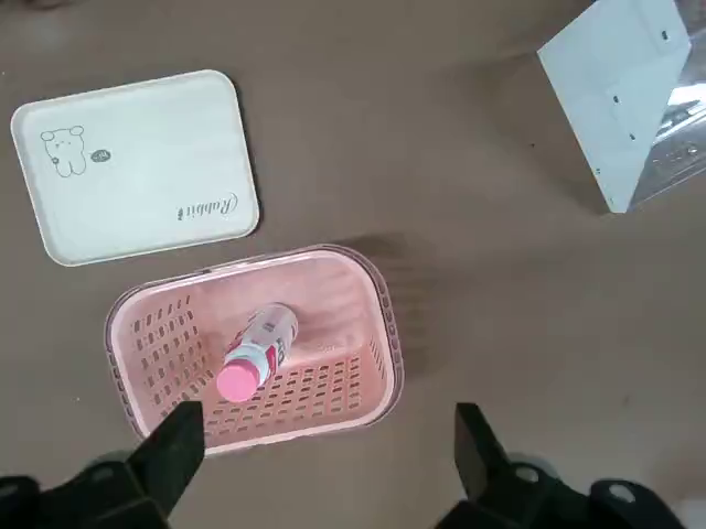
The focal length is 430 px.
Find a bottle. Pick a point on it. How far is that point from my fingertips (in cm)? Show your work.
Where the fingertips would meet: pixel (332, 409), depth: about 15.6 cm
Bottle: pixel (258, 349), depth: about 44.5 cm
Ahead = object depth - fingertip depth = 44.5 - 15.6 = 28.9 cm
Right of the fingertips: about -9.2 cm
Down from the fingertips: about 3.2 cm
Total distance = sqrt(ahead^2 + right^2 + down^2) = sqrt(28.9^2 + (-9.2)^2 + 3.2^2) = 30.5 cm
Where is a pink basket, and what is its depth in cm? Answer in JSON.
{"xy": [170, 330], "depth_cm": 53.5}
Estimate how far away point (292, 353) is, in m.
0.61
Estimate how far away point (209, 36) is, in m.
0.56
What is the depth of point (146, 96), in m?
0.56
